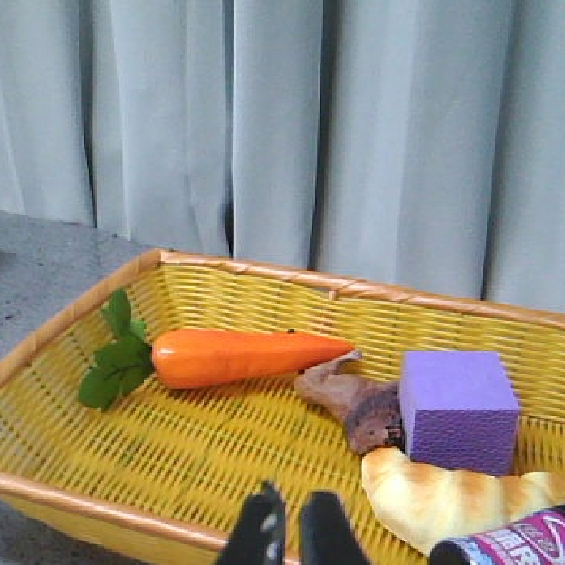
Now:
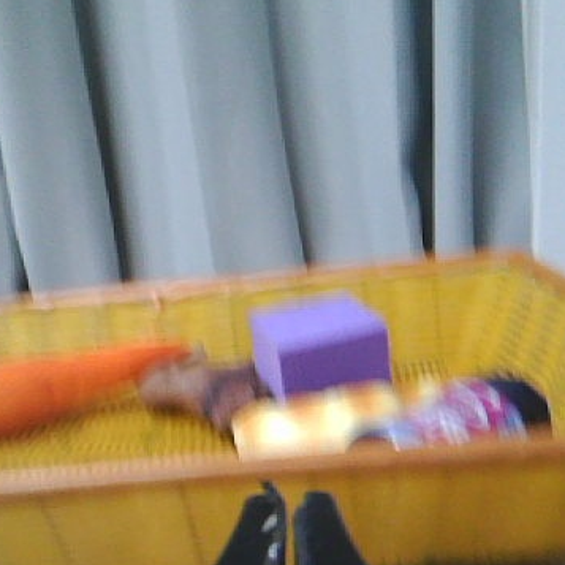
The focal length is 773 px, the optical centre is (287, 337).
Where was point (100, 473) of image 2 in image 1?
hidden
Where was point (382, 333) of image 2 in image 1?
[513, 410]
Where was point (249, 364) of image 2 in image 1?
[395, 386]
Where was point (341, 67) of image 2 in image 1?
out of view
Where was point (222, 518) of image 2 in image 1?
out of view
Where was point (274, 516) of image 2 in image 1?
on the gripper
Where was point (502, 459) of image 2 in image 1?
out of view
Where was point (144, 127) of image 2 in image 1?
[366, 93]
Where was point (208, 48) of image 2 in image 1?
[444, 36]
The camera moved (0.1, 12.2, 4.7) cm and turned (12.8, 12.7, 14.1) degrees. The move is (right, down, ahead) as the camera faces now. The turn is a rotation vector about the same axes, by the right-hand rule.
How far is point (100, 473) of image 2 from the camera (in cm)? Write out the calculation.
Match in image 1: hidden, so can't triangulate
Depth ≈ 23.8 cm
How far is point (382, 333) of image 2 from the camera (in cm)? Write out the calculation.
Match in image 1: (513, 410)
Lens distortion: small
Without the rotation = (513, 410) rotated by (-12.8, -12.7, -14.1) degrees = (374, 545)
Shift in y = 545 − 333 = 212 px
Pixels from centre = 545 − 337 = 208 px
Depth = (focal length × move down − pixels from centre × move ahead) ÷ shift = (773 × 12.2 − 208 × 4.7) ÷ 212 = (9430.6 − 977.6) ÷ 212 = 8453 ÷ 212 = 39.9 cm
